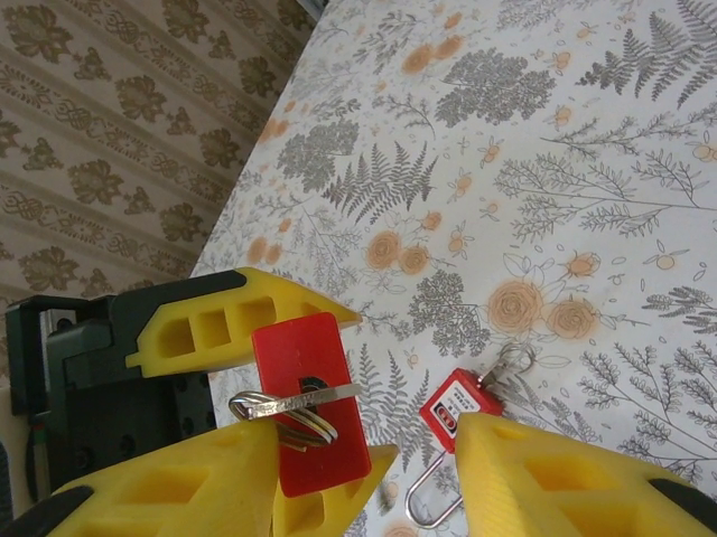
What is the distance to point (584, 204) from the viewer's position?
1.031ft

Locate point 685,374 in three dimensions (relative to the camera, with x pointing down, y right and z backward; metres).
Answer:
(0.059, 0.181, -0.242)

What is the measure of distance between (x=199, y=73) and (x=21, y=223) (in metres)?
0.338

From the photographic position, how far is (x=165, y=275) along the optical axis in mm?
729

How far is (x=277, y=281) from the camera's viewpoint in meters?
0.131

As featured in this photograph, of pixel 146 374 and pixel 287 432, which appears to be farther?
pixel 146 374

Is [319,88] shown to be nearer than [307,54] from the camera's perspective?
Yes

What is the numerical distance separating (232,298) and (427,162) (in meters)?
0.338

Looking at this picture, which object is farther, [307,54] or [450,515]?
[307,54]

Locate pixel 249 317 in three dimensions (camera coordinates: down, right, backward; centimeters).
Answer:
(1.5, -3.4, -13.1)

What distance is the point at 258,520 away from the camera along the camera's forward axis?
0.255 feet

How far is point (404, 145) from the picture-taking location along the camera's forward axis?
1.513ft

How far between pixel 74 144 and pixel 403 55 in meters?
0.466

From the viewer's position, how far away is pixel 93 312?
0.472 ft

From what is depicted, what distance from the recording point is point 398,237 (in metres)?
0.421

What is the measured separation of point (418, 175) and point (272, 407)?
0.372 meters

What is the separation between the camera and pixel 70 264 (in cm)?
63.5

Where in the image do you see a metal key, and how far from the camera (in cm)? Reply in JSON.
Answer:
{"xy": [305, 401], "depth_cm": 8.9}
